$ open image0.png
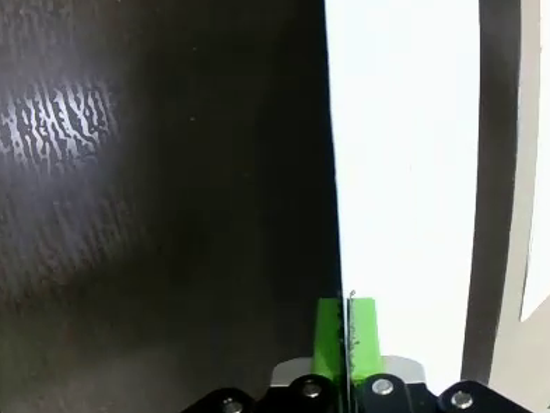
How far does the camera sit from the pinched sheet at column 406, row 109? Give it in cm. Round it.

About 21 centimeters from the camera.

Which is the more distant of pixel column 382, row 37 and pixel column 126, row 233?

Pixel column 382, row 37 is the more distant one.

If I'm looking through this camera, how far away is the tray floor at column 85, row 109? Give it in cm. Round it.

The tray floor at column 85, row 109 sits about 14 centimeters away.

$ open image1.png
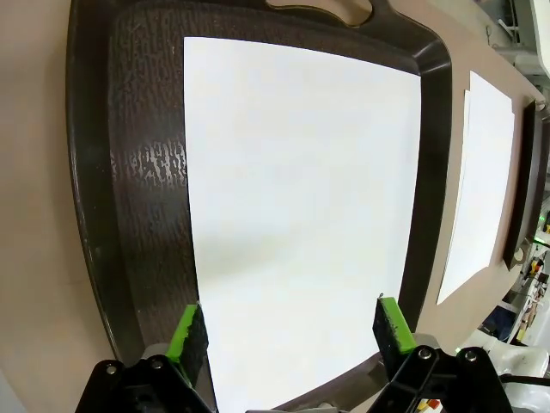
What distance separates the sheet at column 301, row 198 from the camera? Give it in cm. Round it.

Approximately 20 centimeters.

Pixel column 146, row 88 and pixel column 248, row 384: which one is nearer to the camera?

Pixel column 146, row 88 is nearer the lens.

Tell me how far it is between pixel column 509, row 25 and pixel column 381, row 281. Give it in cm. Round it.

About 409 centimeters.

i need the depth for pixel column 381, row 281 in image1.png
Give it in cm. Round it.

Looks like 28 centimeters.

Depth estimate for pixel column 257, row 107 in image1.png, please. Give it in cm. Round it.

Depth: 17 centimeters.

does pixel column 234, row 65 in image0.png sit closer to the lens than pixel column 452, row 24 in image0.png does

Yes

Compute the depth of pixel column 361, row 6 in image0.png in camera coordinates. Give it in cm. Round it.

That's 19 centimeters.

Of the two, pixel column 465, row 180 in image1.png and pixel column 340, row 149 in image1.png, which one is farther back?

Pixel column 465, row 180 in image1.png sits farther back.

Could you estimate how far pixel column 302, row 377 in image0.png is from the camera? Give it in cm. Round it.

Estimated at 11 centimeters.

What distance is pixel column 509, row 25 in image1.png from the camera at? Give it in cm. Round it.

I'd say 241 centimeters.

